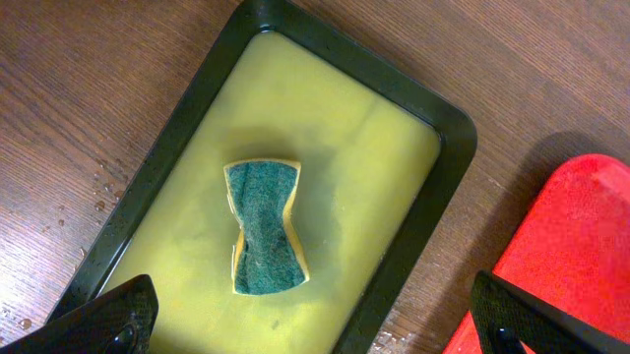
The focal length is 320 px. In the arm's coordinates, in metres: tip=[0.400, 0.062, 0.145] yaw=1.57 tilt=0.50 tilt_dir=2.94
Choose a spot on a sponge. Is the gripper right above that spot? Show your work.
Sponge: at (263, 228)
Spot straight below the gripper: (293, 231)
Gap right in the picture ≈ -0.021 m
Gap up in the picture ≈ 0.003 m
Picture right, in the arm's axes = (cos(yaw), sin(yaw)) = (cos(1.57), sin(1.57)) = (0.001, 1.000)
Picture up, in the arm's axes = (-sin(yaw), cos(yaw)) = (-1.000, 0.001)
Move = gap right * picture right + gap up * picture up = -0.021 * (0.001, 1.000) + 0.003 * (-1.000, 0.001) = (-0.003, -0.021) m
Goal = tip + move = (0.400, 0.062) + (-0.003, -0.021) = (0.397, 0.041) m
Distance to move = sqrt((-0.003)^2 + (-0.021)^2) = 0.021 m
Lined up (within 0.02 m)? 0.021 >= 0.02, so no
